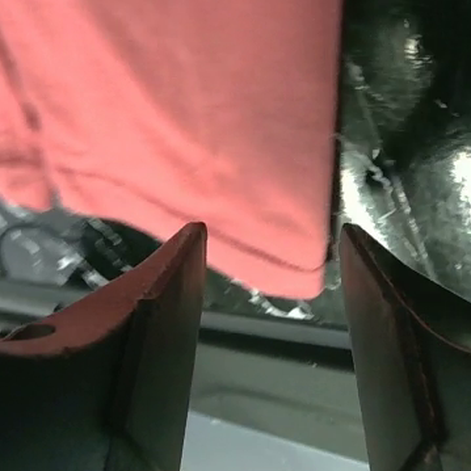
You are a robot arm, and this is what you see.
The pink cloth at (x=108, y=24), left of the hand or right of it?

left

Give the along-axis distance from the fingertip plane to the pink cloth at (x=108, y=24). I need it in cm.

4.3

